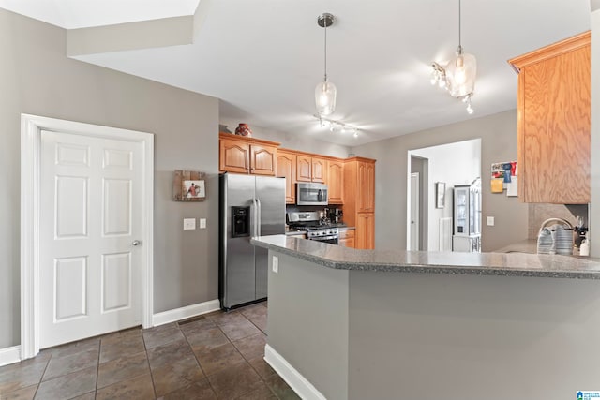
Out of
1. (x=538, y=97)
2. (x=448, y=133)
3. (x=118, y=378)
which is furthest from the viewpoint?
(x=448, y=133)

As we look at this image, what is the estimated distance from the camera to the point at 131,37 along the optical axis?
92.9 inches

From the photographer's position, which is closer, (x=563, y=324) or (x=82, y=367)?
(x=563, y=324)

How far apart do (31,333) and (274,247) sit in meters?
2.33

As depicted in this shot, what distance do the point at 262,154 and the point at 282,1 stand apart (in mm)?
2336

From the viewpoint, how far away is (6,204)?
85.7 inches

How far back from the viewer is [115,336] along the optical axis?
2.64 m

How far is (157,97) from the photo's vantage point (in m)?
2.91

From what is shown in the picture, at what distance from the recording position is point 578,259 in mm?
1268

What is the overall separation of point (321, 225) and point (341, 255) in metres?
3.81

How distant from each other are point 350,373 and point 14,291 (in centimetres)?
279

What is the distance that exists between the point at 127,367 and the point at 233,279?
136cm

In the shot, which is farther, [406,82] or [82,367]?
[406,82]

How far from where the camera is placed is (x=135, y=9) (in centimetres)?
227

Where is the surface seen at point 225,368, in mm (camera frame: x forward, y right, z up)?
(2135, -604, -1367)

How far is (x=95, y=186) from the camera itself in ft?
8.63

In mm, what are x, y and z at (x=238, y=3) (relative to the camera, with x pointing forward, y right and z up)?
(1792, -418, 1339)

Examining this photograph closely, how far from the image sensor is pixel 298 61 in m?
2.47

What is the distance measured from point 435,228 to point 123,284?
5.75 meters

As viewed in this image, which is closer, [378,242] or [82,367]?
[82,367]

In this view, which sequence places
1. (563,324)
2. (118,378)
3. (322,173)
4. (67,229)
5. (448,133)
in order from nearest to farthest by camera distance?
1. (563,324)
2. (118,378)
3. (67,229)
4. (448,133)
5. (322,173)

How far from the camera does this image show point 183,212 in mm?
3066

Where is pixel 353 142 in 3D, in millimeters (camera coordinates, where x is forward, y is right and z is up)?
(5695, 1165, 1236)
